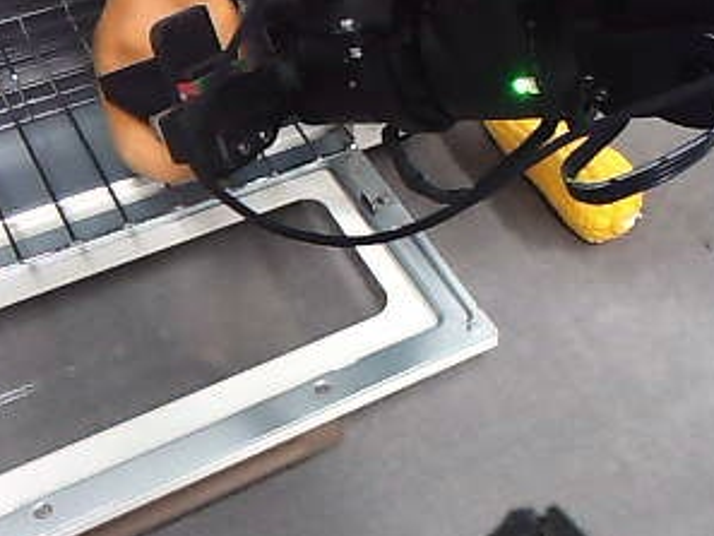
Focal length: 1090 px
Distance of the potato at (145, 34) from the lens in centimeters? A rough figure will do. Digits only. Answer: 49
So how far away from us is the surface at (698, 385) in this picture in centimeters? A rough figure will do. Digits only. Answer: 53
What's the difference between how far the surface at (655, 294) is and how far the oven door at (111, 465) is from the camera in centimeters? A rough figure will do. Digits only. Answer: 9
How far into the scene is the surface at (80, 85), counting from the camera in centimeters? A rough figure will do. Digits only. Answer: 64
What's the spatial distance between the potato at (145, 34) and the oven door at (111, 465) in centimeters? A rough figure will do. Digits only. Answer: 18
The surface at (80, 284) — depth in centimeters? A rough figure will do. Digits only. Answer: 59
How distant is the surface at (80, 284) from the surface at (700, 299) in centimeters? A rough figure will do. Digits only. Answer: 32
From where this photo was taken, how far away is the surface at (700, 299) in centimeters? A rough figure will do. Digits only. Answer: 57
